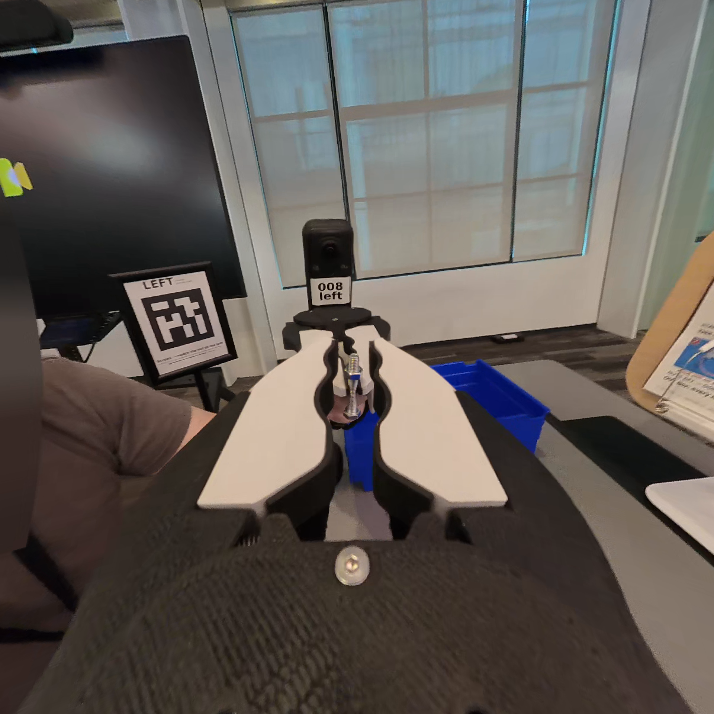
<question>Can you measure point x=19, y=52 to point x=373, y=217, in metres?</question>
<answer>approximately 2.20m</answer>
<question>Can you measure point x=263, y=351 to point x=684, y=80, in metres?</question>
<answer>approximately 3.75m</answer>
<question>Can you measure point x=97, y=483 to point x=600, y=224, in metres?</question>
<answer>approximately 3.83m</answer>
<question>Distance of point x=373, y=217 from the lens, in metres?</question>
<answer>approximately 2.79m</answer>
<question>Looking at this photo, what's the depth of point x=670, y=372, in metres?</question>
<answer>approximately 0.35m</answer>
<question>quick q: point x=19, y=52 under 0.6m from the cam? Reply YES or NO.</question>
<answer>NO</answer>
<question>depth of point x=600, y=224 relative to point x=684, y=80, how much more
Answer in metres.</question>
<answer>approximately 0.68m</answer>
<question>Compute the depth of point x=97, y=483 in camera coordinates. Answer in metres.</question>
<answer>approximately 0.35m</answer>
